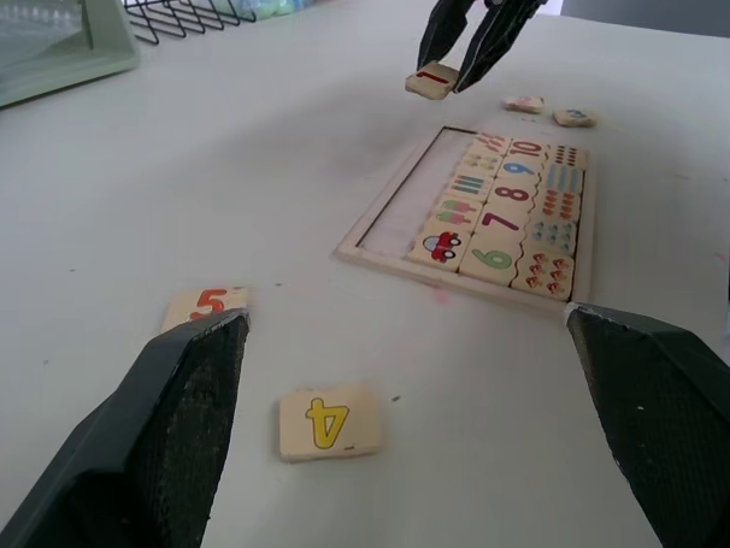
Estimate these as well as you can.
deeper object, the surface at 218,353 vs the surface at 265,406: surface at 265,406
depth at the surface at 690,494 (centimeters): 6
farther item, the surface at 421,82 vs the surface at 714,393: surface at 421,82
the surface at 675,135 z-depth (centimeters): 39
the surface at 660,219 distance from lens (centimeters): 29
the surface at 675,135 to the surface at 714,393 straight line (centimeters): 42
